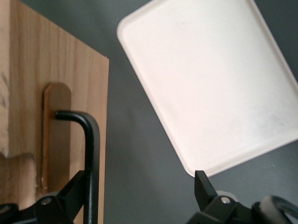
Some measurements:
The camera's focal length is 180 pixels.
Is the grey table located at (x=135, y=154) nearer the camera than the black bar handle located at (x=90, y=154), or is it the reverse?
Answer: The black bar handle is closer to the camera.
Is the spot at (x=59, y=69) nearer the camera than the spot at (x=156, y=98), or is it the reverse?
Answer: The spot at (x=59, y=69) is closer to the camera.
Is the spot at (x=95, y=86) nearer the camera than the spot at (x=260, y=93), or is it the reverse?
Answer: The spot at (x=95, y=86) is closer to the camera.
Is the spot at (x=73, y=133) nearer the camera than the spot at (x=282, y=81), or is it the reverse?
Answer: The spot at (x=73, y=133) is closer to the camera.
